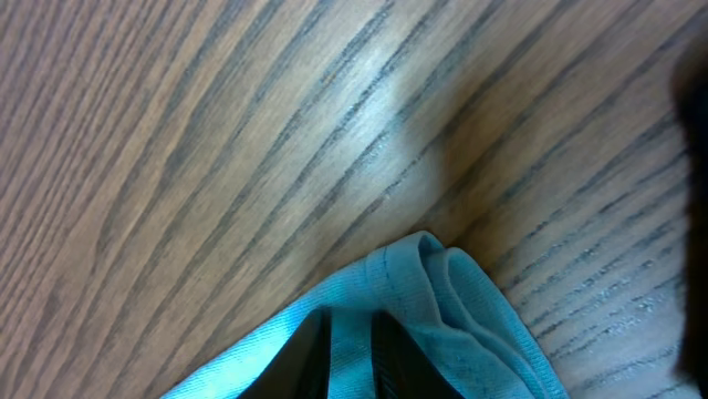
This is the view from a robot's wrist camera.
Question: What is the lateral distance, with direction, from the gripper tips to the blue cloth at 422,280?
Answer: Maybe 1.7 cm to the right.

